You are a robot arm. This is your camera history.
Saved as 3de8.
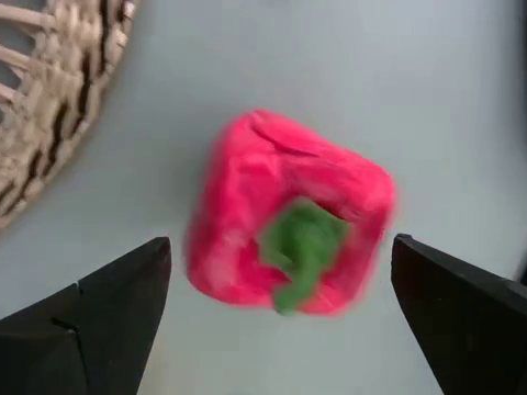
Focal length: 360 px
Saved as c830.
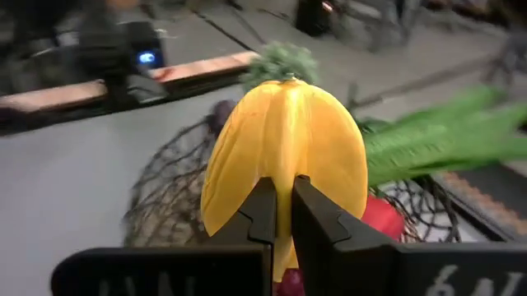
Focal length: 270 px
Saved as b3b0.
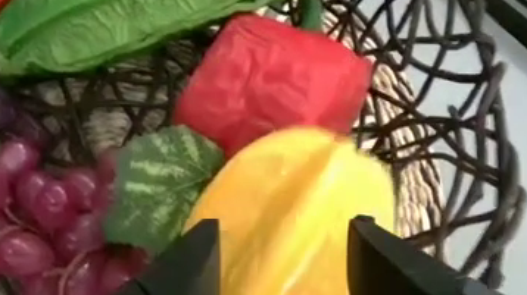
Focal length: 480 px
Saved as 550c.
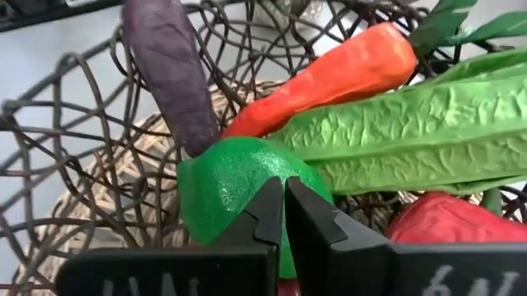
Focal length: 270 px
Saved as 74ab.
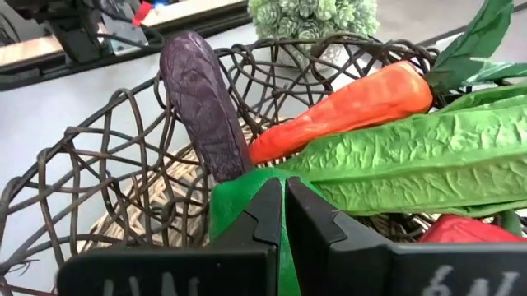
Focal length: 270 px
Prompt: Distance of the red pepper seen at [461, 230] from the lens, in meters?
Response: approx. 0.128 m

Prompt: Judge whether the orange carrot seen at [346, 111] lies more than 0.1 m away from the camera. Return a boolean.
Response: true

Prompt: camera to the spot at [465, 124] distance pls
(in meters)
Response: approx. 0.130 m

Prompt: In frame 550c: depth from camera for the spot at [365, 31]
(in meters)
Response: approx. 0.154 m

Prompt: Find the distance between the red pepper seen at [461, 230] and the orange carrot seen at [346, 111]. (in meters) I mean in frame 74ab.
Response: approx. 0.091 m

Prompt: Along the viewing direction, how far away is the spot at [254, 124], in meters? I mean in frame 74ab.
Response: approx. 0.226 m

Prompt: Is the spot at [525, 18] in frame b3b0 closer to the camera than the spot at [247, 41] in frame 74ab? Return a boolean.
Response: true

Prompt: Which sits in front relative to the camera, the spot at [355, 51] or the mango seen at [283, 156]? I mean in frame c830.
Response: the mango seen at [283, 156]

